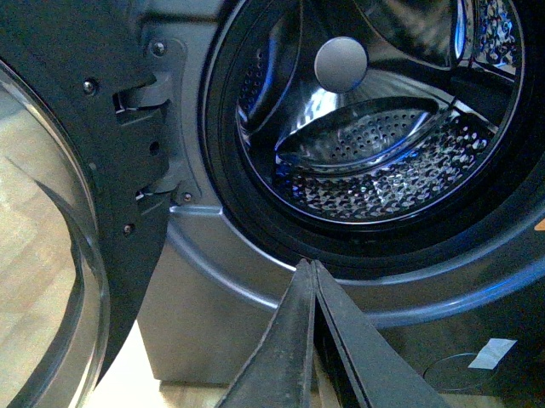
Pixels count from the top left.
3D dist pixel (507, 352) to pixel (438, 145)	0.433 meters
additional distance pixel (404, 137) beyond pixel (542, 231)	0.433 meters
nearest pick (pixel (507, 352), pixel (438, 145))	pixel (507, 352)
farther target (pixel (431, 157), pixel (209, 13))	pixel (431, 157)
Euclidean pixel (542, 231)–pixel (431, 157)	0.405 meters
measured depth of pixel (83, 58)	0.203 meters
